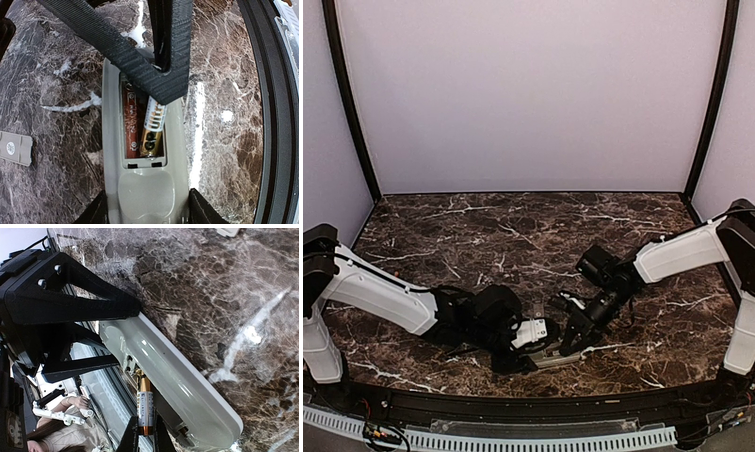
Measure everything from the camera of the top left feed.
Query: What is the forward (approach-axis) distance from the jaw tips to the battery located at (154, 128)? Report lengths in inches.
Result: Roughly 0.3 in.
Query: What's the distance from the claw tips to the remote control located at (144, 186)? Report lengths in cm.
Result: The fingertips are 2.1 cm from the remote control located at (144, 186).
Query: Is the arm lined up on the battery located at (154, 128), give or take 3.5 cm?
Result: no
